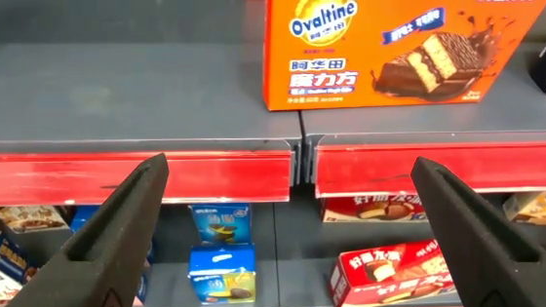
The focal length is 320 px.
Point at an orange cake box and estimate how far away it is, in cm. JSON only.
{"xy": [361, 53], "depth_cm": 21.4}
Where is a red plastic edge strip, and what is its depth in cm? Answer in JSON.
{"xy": [10, 179], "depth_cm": 22.8}
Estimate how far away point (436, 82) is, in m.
0.24
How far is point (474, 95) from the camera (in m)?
0.25
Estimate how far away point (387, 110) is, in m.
0.25
